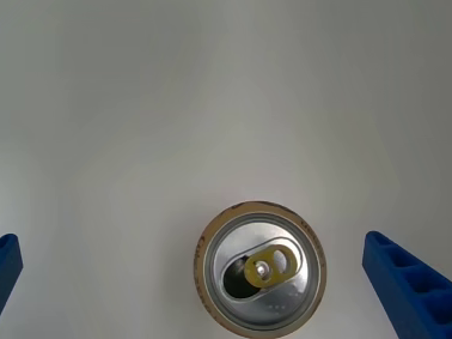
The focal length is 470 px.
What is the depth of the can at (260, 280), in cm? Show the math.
Physical size ≈ 6.2 cm
Edge pixels: (260, 201), (260, 338)
Size in pixels = 338 − 201 = 137 px
Depth = focal length × physical size / size in pixels = 470 × 6.2 / 137 = 21.3 cm
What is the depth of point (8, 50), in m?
0.40
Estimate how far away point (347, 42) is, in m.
0.38
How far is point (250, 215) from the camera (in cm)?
22.8
